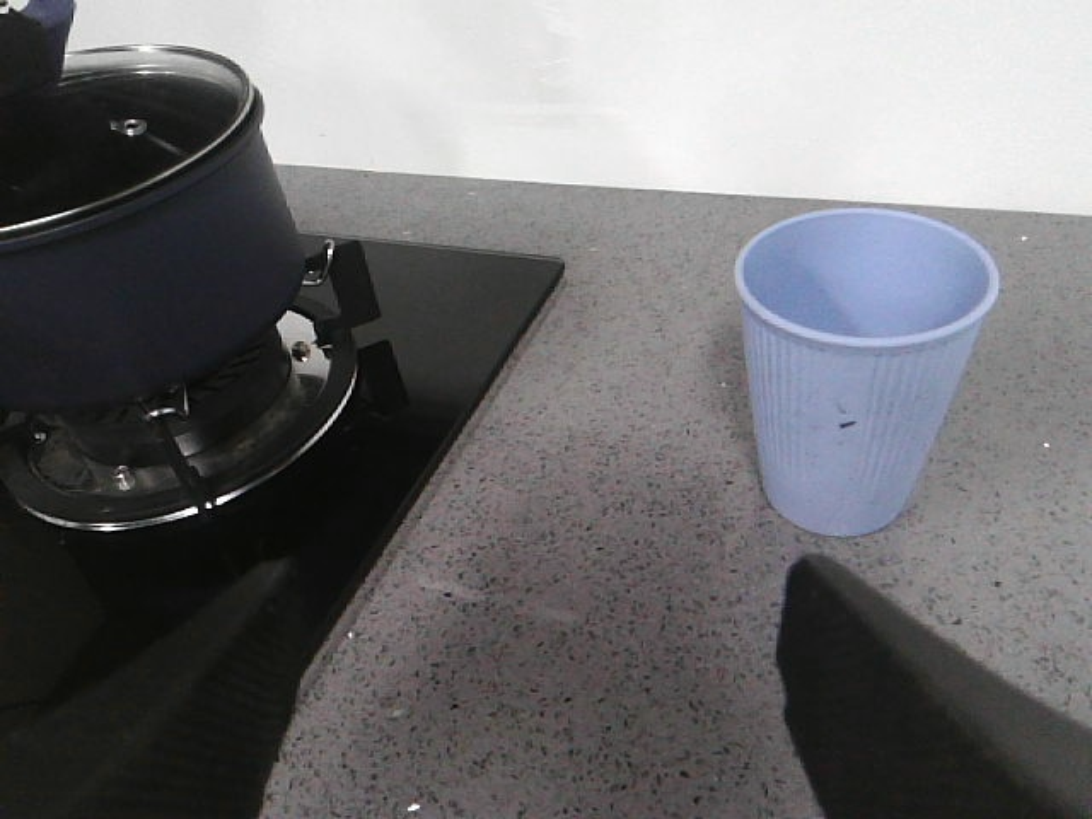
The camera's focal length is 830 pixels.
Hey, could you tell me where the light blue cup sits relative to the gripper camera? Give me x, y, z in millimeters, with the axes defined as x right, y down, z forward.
(116, -34, 312)
